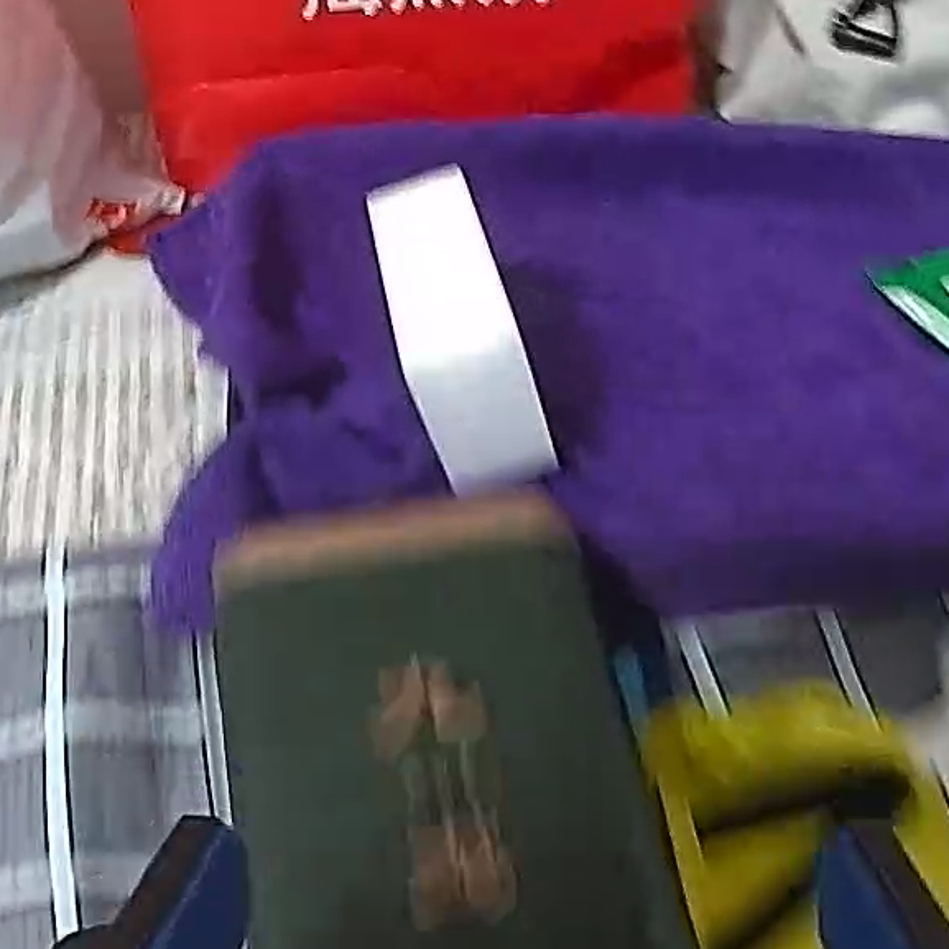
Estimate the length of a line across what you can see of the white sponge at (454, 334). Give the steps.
Physical span ≈ 3.1 cm
Edges: (396, 354), (515, 314)
Apparent span = √((515 − 396)² + (354 − 314)²) = 126 px
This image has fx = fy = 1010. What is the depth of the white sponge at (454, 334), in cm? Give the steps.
Distance from the camera = focal length × physical span / apparent span = 1010 × 3.1 / 126 = 24.8 cm
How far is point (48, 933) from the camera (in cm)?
20.4
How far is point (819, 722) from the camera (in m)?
0.222
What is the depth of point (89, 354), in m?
0.332
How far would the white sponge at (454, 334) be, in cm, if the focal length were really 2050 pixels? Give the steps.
Distance from the camera = focal length × physical span / apparent span = 2050 × 3.1 / 126 = 50.4 cm
